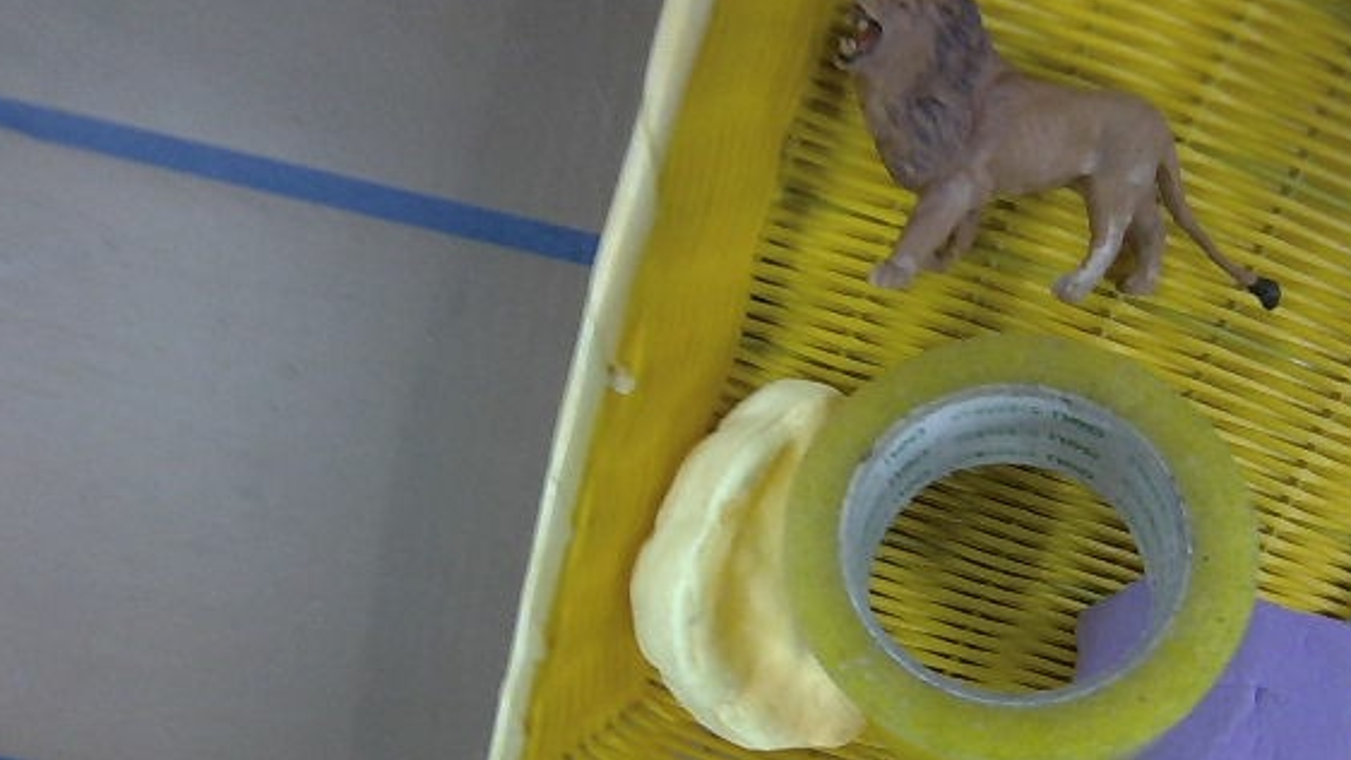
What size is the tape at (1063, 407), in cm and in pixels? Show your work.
Real size ≈ 10.6 cm
Opposite edges: (843, 689), (1199, 417)
Size in the image = sqrt((1199 - 843)^2 + (689 - 417)^2) = 448 px
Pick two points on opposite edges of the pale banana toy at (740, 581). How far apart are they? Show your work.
Real size ≈ 9.7 cm
Opposite edges: (728, 416), (753, 749)
Size in the image = sqrt((753 - 728)^2 + (749 - 416)^2) = 334 px
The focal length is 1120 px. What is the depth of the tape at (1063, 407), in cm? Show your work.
Depth = focal length * real size / size in the image = 1120 * 10.6 / 448 = 26.5 cm
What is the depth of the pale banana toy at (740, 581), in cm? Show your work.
Depth = focal length * real size / size in the image = 1120 * 9.7 / 334 = 32.5 cm
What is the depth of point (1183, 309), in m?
0.317
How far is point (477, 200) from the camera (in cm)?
32.4
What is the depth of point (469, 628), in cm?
37.4
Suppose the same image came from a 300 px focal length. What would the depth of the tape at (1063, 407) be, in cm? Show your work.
Depth = focal length * real size / size in the image = 300 * 10.6 / 448 = 7.1 cm
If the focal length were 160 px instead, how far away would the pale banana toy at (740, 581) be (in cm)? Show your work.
Depth = focal length * real size / size in the image = 160 * 9.7 / 334 = 4.6 cm
